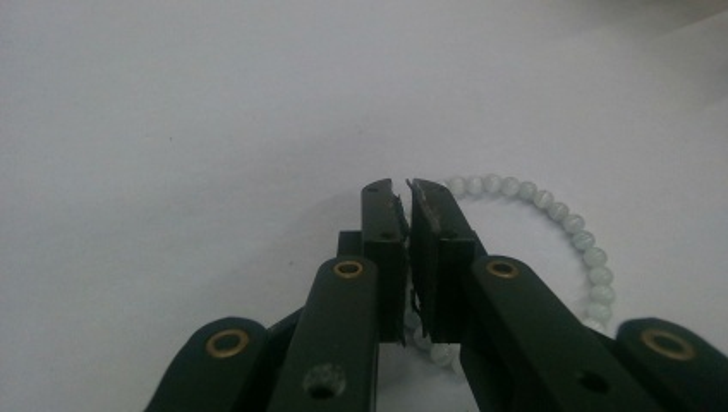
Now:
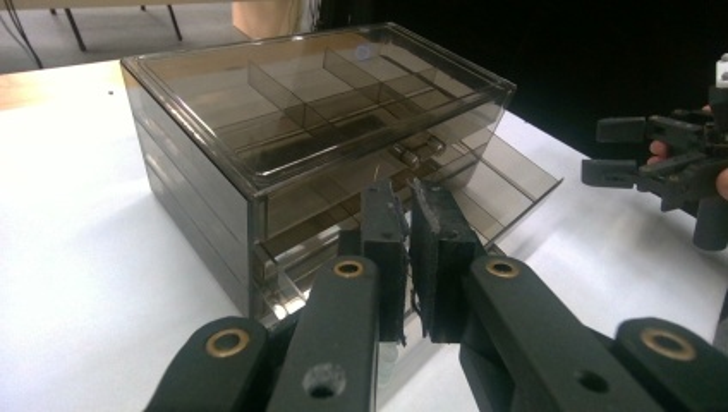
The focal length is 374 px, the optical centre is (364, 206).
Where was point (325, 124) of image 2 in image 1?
out of view
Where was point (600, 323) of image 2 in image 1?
out of view
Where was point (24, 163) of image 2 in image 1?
out of view
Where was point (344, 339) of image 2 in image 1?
on the gripper
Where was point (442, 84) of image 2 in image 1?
out of view
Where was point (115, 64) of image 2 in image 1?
out of view
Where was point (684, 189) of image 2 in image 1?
out of view
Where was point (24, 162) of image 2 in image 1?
out of view
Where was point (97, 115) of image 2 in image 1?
out of view
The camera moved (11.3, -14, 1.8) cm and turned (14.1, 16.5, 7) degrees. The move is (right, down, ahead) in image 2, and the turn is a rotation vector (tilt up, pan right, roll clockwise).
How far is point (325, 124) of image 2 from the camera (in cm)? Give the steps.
Same point in image 1: out of view, so can't triangulate
Estimated depth ≈ 23.4 cm
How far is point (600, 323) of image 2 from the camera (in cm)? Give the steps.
Same point in image 1: out of view, so can't triangulate
Estimated depth ≈ 26.9 cm
